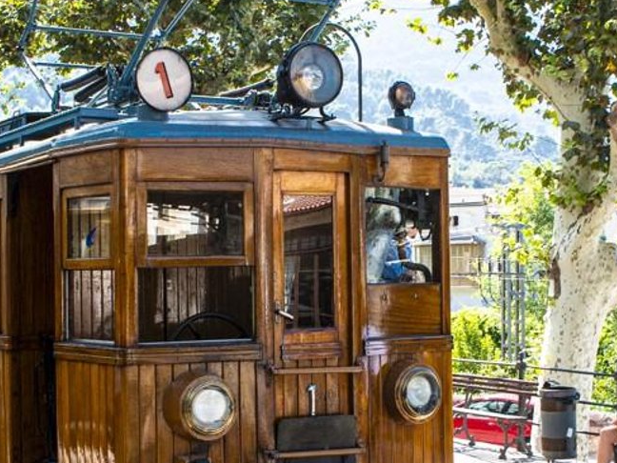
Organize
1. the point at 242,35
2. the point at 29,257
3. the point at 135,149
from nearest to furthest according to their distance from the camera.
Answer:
the point at 135,149, the point at 29,257, the point at 242,35

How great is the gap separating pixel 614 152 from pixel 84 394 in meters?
9.79

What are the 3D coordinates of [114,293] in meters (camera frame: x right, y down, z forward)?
(-1.01, 0.33, 6.60)

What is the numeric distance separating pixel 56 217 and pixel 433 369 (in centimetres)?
234

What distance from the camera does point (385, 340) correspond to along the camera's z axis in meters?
7.06

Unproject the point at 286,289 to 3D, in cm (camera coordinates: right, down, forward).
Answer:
(-12, 32, 678)

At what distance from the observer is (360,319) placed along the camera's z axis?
6.93 metres

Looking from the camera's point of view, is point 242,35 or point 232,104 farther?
point 242,35

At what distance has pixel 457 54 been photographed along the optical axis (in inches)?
646

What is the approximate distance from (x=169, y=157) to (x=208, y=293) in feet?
2.49

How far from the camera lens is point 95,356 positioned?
6.72 metres

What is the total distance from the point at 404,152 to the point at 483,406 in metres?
17.8

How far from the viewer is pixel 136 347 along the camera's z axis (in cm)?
647

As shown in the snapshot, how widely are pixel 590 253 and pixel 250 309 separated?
981 centimetres

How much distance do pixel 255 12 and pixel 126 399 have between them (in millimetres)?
16506

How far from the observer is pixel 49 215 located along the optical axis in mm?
8051

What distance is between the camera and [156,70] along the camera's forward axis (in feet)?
22.2

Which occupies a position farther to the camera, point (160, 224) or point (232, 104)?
point (232, 104)

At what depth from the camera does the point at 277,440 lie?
261 inches

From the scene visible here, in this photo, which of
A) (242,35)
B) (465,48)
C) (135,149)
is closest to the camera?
(135,149)

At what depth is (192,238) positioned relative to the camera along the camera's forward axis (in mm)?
6657

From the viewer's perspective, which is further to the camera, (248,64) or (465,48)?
(248,64)

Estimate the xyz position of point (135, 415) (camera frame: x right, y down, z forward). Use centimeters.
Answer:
(-88, 95, 643)
